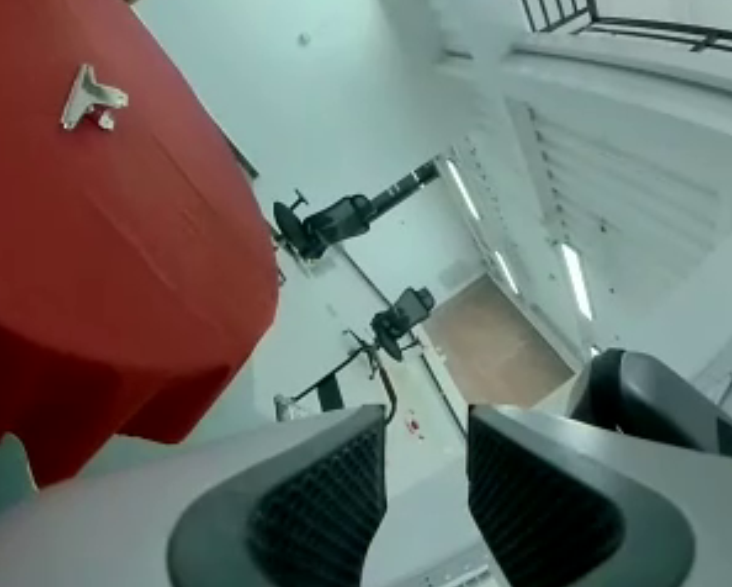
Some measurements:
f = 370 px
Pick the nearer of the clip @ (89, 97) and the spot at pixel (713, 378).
Going with the clip @ (89, 97).
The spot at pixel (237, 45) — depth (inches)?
Estimated at 119.3 in.
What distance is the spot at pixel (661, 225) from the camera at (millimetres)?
About 2073 mm from the camera.
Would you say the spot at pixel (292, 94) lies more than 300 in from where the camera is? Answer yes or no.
no
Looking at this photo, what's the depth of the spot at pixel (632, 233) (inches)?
The depth is 98.2 in.
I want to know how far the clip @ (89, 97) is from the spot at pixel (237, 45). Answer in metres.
About 3.410 m apart.
